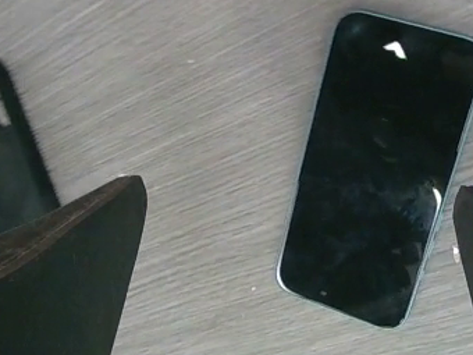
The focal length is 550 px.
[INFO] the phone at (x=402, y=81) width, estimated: 6.8 cm
